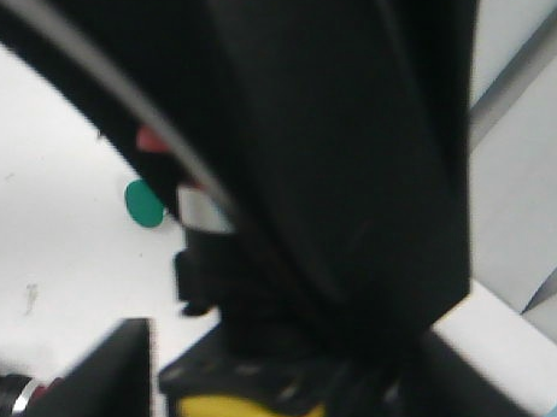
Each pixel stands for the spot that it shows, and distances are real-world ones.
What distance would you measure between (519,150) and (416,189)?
40.7cm

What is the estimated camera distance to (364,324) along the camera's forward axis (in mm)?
94

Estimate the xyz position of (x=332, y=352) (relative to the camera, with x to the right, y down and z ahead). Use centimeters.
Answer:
(0.9, 2.4, 9.7)

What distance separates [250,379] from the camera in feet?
0.315

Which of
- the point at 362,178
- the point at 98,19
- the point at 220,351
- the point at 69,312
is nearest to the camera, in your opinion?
the point at 98,19

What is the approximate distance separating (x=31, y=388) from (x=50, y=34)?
32.0 cm

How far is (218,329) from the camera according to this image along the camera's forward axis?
0.103m

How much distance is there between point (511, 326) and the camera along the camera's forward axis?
0.530 m

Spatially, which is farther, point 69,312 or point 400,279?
point 69,312

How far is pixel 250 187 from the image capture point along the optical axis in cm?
7.5

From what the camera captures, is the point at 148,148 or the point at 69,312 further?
the point at 69,312

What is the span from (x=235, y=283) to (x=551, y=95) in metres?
0.393

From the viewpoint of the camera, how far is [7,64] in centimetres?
50.2

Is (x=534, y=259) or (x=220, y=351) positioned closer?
(x=220, y=351)

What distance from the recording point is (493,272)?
53.7cm

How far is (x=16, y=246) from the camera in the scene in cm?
40.0

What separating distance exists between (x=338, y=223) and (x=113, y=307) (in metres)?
0.344

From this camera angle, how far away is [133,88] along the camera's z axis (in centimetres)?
6.5

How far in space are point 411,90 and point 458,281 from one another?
0.125 feet

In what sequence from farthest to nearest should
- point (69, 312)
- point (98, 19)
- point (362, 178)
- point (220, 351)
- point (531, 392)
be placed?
point (531, 392) → point (69, 312) → point (220, 351) → point (362, 178) → point (98, 19)

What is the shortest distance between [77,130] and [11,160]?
6.1 cm

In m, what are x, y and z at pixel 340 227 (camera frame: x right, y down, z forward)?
(0.009, 0.003, 0.083)

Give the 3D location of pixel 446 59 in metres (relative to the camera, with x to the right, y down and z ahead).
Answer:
(0.021, -0.019, 0.076)
